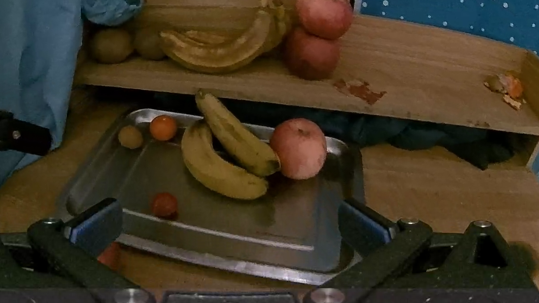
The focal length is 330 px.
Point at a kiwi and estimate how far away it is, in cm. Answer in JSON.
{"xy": [131, 136], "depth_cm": 37.8}
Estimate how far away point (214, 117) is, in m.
0.36
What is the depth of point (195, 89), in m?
0.39
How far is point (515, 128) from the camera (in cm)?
31.1
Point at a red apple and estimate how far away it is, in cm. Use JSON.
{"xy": [299, 148], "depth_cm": 32.3}
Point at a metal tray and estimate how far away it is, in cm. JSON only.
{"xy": [227, 238], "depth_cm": 28.9}
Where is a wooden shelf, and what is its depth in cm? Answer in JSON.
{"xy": [405, 90], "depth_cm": 37.2}
